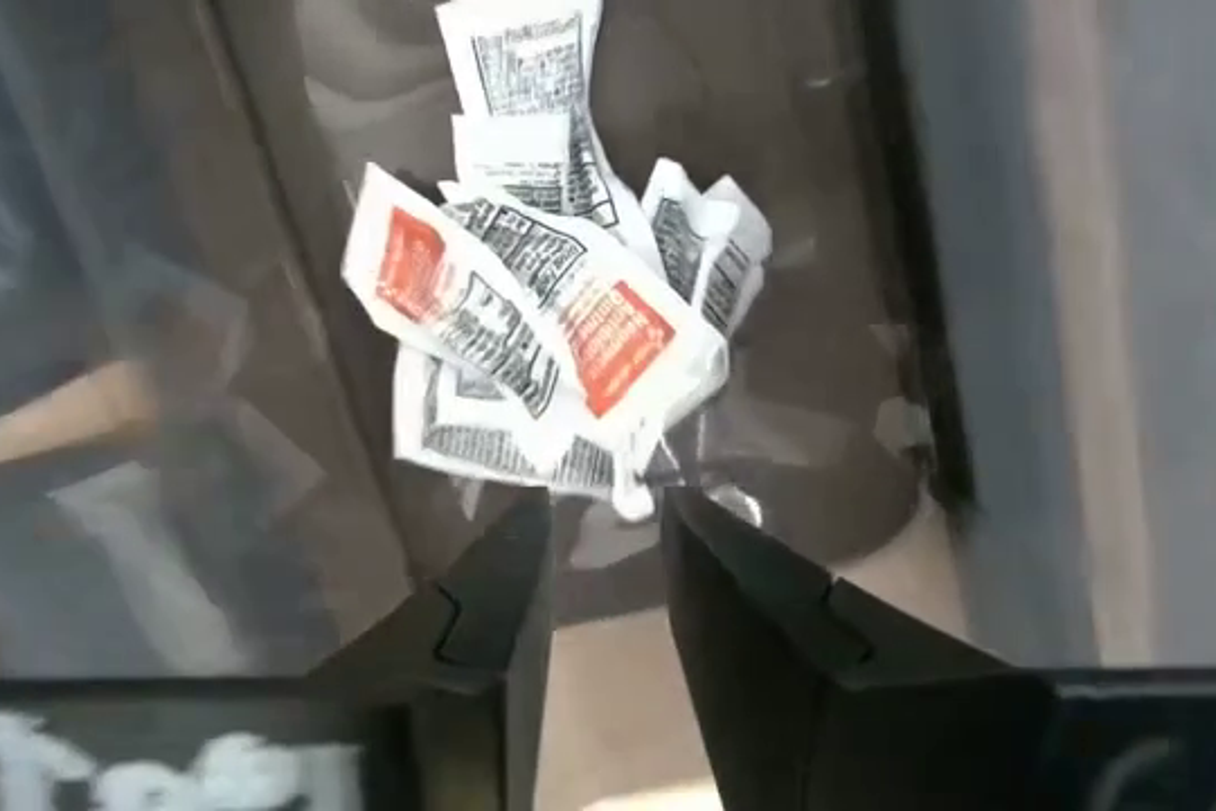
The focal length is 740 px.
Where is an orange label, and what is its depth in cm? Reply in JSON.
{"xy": [618, 334], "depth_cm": 13.8}
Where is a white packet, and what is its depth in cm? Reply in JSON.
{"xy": [433, 284], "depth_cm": 14.2}
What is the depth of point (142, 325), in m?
0.162
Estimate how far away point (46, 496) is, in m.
0.176
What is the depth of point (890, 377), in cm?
15.4
